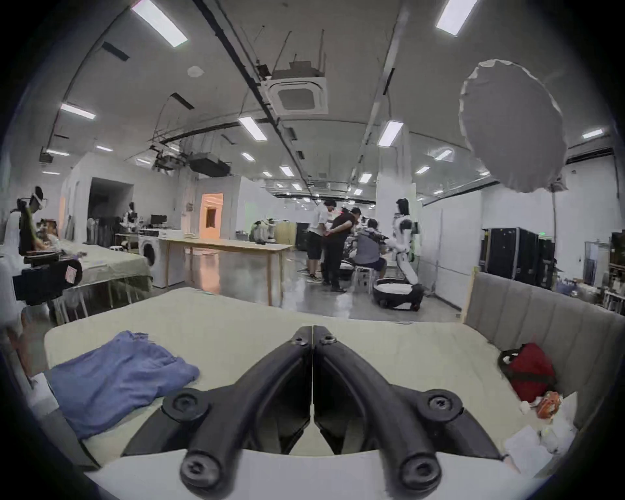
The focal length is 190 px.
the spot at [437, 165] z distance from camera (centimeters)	661
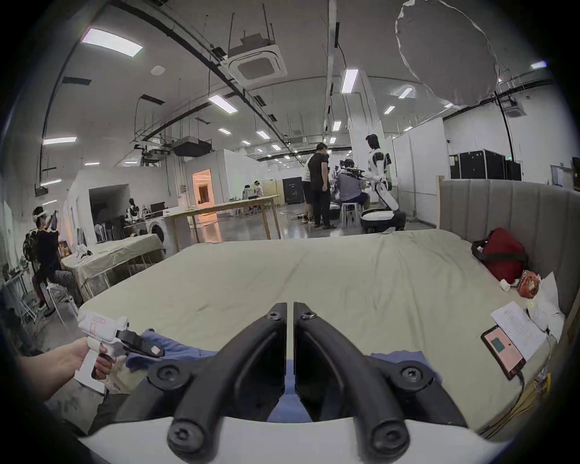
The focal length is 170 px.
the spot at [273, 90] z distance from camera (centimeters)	534
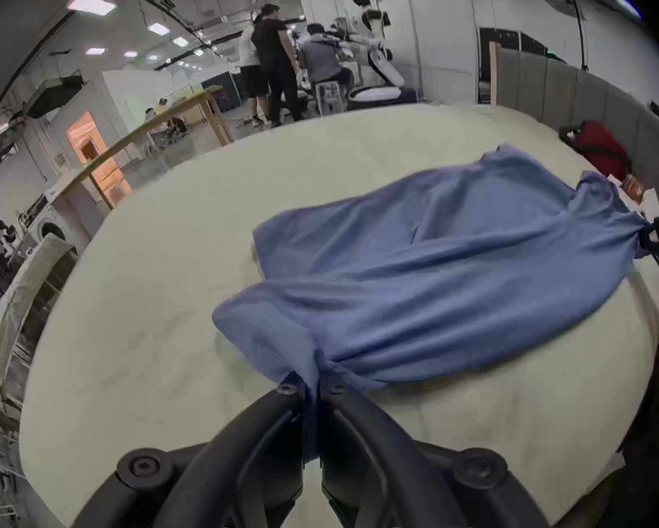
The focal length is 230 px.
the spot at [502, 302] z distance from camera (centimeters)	18
